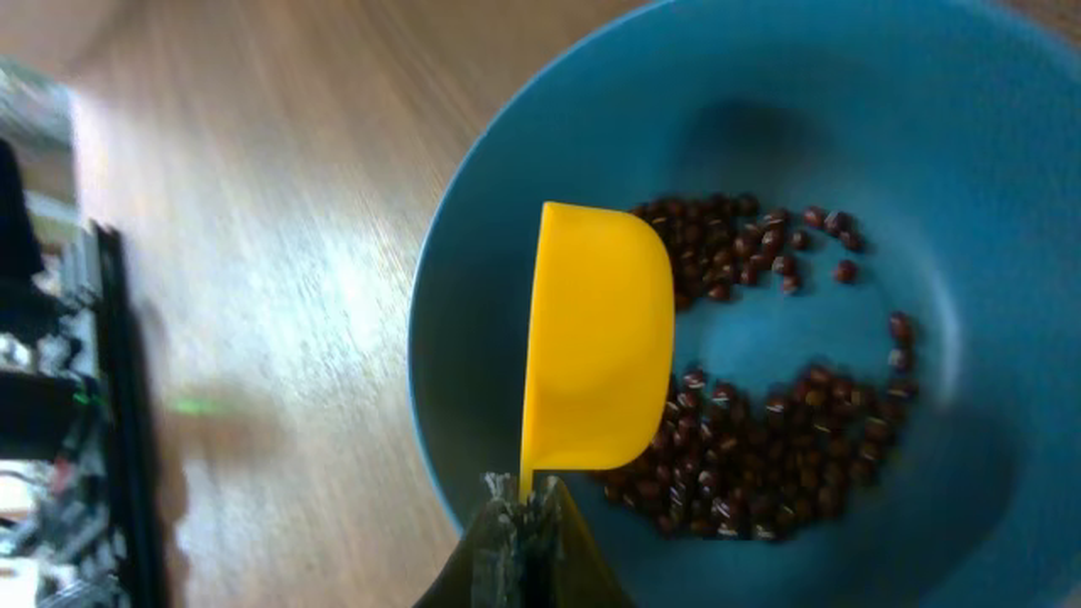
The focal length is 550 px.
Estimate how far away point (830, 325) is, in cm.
16.9
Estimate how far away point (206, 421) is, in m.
0.373
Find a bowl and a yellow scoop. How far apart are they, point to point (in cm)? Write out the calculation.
Bowl: at (887, 110), depth ≈ 15.2 cm
Yellow scoop: at (602, 318), depth ≈ 10.6 cm
Gap across the image ≈ 10.3 cm
Depth gap = 15.2 - 10.6 = 4.6 cm
Total distance = sqrt(gap across the image^2 + depth gap^2) = sqrt(10.3^2 + 4.6^2) = 11.3 cm
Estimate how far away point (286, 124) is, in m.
0.422
